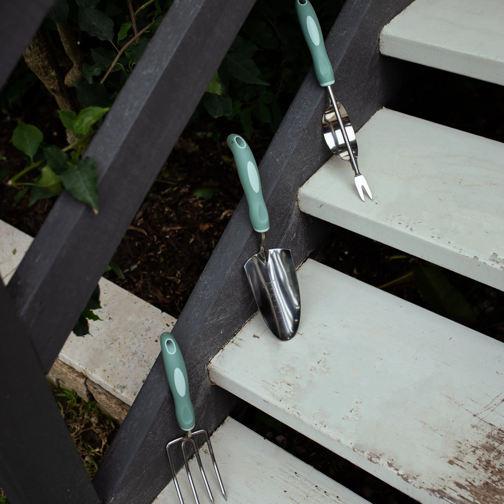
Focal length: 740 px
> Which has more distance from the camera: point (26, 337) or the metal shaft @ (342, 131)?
metal shaft @ (342, 131)
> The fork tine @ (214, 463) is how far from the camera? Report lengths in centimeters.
95.0
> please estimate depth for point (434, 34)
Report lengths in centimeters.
102.9
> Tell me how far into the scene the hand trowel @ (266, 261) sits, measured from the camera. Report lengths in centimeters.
98.2
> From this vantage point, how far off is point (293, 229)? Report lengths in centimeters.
103.8
